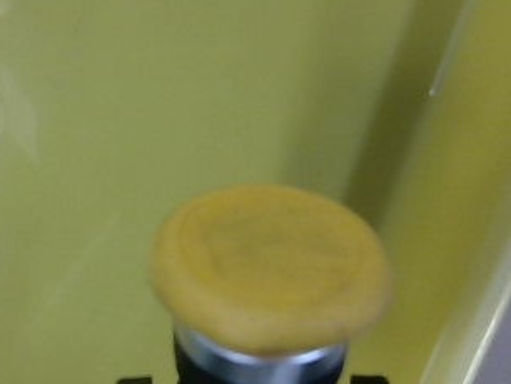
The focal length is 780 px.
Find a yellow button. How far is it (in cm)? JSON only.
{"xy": [269, 269], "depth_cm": 12.6}
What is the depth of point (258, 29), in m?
0.181
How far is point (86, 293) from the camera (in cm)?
20.0
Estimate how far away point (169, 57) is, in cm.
18.1
